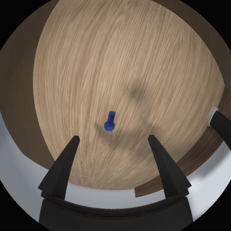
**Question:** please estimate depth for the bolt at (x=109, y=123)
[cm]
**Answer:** 15.7 centimeters.

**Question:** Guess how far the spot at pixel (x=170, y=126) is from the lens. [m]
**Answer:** 0.188 meters.

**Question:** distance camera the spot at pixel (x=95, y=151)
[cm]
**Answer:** 22.7 centimeters.

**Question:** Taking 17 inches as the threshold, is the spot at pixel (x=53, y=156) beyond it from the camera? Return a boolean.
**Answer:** False

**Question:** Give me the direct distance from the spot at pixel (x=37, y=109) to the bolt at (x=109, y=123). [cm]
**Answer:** 20.2 centimeters.

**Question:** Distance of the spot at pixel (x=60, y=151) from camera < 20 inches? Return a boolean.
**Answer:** True

